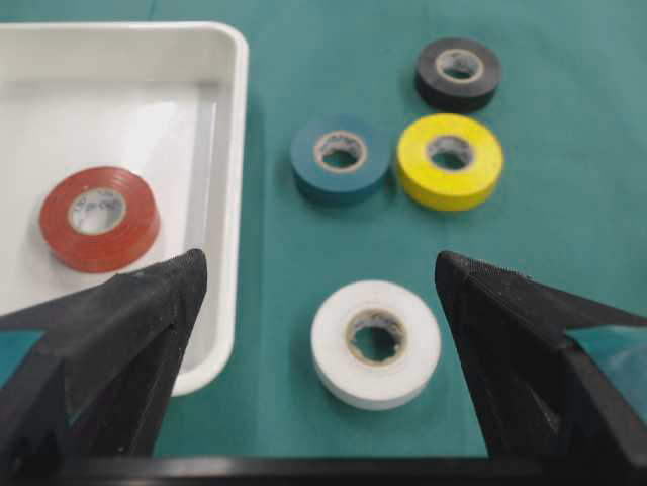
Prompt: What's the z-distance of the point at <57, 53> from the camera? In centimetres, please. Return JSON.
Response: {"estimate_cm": 50.7}

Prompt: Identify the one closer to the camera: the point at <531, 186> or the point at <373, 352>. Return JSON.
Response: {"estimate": "point at <373, 352>"}

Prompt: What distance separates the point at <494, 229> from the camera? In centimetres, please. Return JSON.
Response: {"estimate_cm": 45.7}

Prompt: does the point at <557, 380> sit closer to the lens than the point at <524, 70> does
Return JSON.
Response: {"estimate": true}

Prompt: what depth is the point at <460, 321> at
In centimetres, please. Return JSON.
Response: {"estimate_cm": 14.9}

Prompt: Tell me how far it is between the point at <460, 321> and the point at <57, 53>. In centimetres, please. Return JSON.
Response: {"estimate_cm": 46.2}

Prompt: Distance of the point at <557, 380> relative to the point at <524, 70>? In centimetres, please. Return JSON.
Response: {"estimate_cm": 49.3}

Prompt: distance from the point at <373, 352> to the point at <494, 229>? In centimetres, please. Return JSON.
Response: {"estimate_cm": 13.0}

